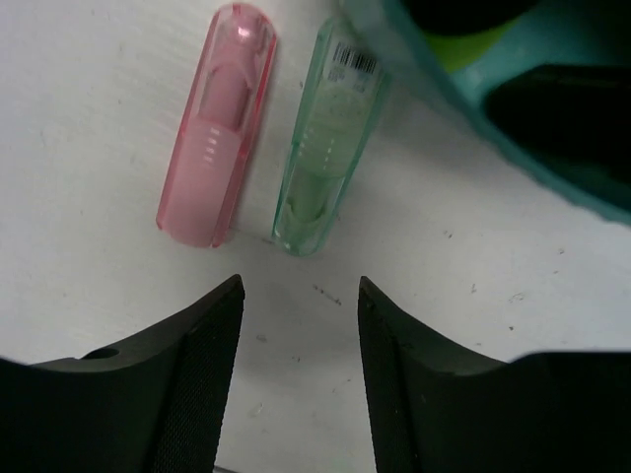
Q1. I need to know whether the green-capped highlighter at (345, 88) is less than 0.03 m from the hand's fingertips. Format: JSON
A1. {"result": false}

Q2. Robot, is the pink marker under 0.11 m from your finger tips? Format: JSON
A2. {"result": true}

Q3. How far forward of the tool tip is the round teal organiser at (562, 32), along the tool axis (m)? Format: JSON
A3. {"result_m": 0.034}

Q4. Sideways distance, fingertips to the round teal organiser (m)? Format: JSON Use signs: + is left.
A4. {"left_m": -0.077}

